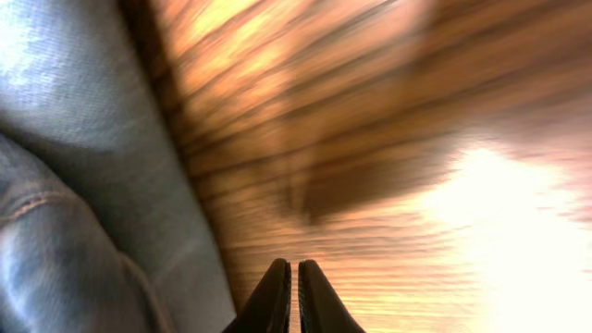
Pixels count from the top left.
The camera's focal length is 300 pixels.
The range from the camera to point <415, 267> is 10 centimetres.
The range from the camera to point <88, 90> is 9 centimetres.
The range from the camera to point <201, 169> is 11 centimetres.
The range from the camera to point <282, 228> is 11 centimetres.
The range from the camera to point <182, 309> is 13 centimetres.
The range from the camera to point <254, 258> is 13 centimetres.
